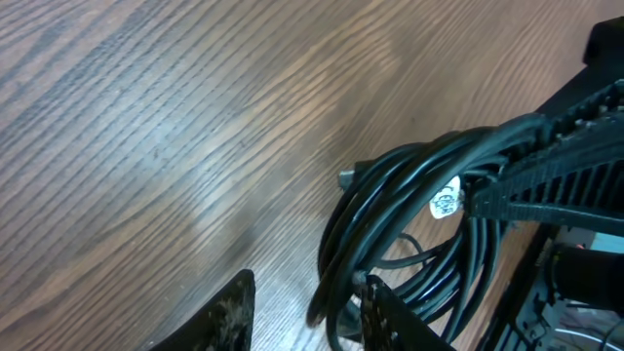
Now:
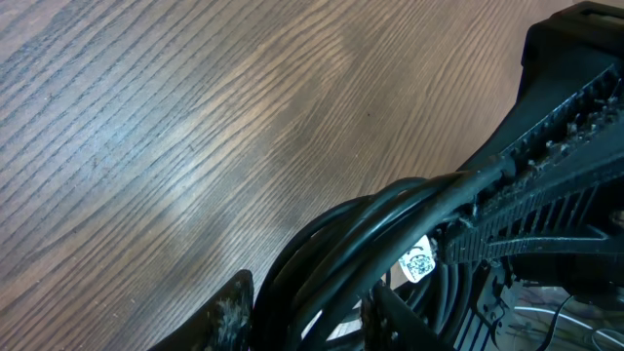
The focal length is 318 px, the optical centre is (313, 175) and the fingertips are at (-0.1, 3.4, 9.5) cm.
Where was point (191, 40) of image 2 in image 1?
[247, 40]
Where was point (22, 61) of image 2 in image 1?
[100, 57]
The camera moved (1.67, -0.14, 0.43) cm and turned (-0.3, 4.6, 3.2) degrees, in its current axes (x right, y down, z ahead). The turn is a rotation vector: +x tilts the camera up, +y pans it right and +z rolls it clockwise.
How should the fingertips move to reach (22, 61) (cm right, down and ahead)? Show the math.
Match in image 1: (100, 57)
Lens distortion: small
Without the rotation = (100, 57) rotated by (0.3, -4.6, -3.2) degrees = (53, 61)
Disparity in x = 53 - 22 = 31 px
Pixels from centre = 53 - 313 = -260 px
Depth = (focal length · move right - pixels from centre · move ahead) / disparity = (318 · 1.67 - (-260) · 0.43) / 31 = (531.06 - (-111.8)) / 31 = 642.86 / 31 = 20.7 cm
Right of the camera ≈ -19.1 cm
Down from the camera ≈ -7.5 cm
From the fingertips = (right, down, depth) - fingertips = (-19.1, -7.5, 20.7) - (-0.1, 3.4, 9.5) = (-19.0, -10.9, 11.2) cm
Between the fingers? no
